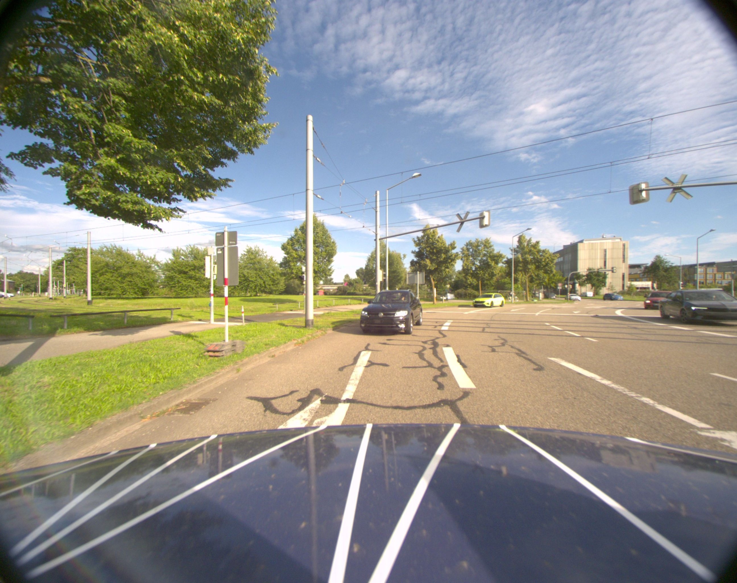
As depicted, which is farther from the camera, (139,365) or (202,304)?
(202,304)

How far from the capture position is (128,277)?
132 feet

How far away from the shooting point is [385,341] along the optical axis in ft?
29.2

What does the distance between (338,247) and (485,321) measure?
57.3ft

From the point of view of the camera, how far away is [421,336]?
31.7 ft

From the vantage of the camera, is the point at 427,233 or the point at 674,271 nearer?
the point at 427,233

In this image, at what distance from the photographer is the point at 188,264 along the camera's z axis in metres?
43.5

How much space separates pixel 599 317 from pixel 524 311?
5.55 m

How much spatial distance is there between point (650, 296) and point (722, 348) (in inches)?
776

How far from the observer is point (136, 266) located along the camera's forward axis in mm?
41591

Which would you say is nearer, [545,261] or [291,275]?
[291,275]

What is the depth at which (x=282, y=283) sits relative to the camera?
51868 millimetres

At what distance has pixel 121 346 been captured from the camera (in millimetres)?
8103

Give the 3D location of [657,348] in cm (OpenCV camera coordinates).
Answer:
(784, 148, 706)

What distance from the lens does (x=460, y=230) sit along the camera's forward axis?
50.8ft

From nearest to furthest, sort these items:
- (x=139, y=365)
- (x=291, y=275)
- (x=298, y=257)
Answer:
(x=139, y=365), (x=298, y=257), (x=291, y=275)

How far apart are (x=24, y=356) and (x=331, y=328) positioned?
28.7 ft

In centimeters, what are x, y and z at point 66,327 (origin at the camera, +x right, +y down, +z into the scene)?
(-1275, 140, 1086)

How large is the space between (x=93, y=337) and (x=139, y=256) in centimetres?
4468

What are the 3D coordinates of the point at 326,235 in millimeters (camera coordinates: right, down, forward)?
(-4558, -6146, 26946)

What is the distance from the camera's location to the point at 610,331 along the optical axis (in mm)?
10009

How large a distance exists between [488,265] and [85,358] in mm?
36953

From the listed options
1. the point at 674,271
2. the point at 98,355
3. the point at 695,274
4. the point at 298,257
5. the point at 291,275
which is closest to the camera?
the point at 98,355
